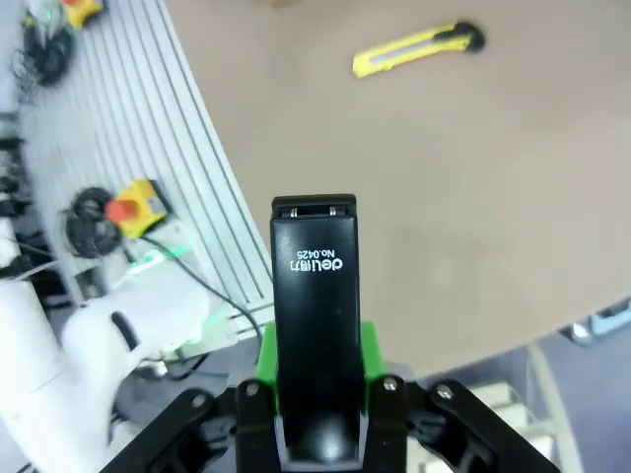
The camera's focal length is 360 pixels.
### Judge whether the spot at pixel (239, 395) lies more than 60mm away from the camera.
Yes.

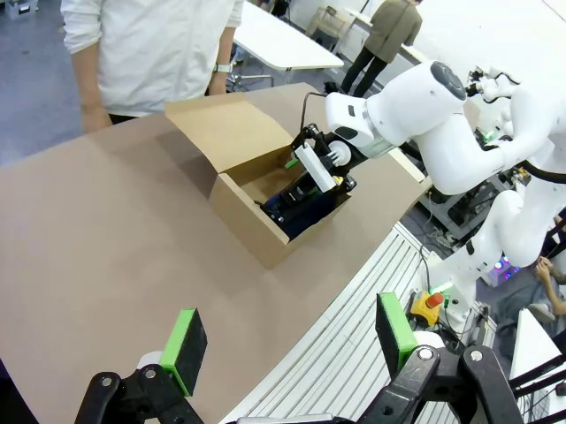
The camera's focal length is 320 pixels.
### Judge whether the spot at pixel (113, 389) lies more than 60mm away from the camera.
Yes.

